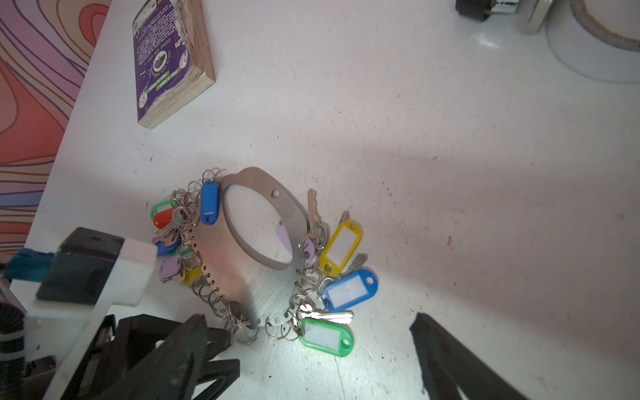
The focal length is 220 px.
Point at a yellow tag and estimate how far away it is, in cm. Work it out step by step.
Location: (345, 239)
Edges: (325, 273), (356, 221)
Apparent size = √((356 - 325)² + (273 - 221)²) = 61 px
Physical size ≈ 5.0 cm
Distance from the camera = focal length · physical size / apparent size = 220 · 5.0 / 61 = 18.0 cm
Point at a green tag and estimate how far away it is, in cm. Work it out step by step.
Location: (327, 336)
Edges: (304, 331), (353, 344)
Apparent size = √((353 - 304)² + (344 - 331)²) = 51 px
Physical size ≈ 4.2 cm
Distance from the camera = focal length · physical size / apparent size = 220 · 4.2 / 51 = 18.1 cm
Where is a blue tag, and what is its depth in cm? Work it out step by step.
Location: (350, 290)
Edges: (324, 303), (376, 278)
Apparent size = √((376 - 324)² + (303 - 278)²) = 58 px
Physical size ≈ 4.8 cm
Distance from the camera = focal length · physical size / apparent size = 220 · 4.8 / 58 = 18.2 cm
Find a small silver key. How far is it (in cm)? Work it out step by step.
Location: (307, 311)
Edges: (297, 310), (352, 316)
Apparent size = √((352 - 297)² + (316 - 310)²) = 55 px
Physical size ≈ 4.8 cm
Distance from the camera = focal length · physical size / apparent size = 220 · 4.8 / 55 = 19.2 cm
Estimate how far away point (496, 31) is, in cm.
18.0
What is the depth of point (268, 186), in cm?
23.8
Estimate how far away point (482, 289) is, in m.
0.15
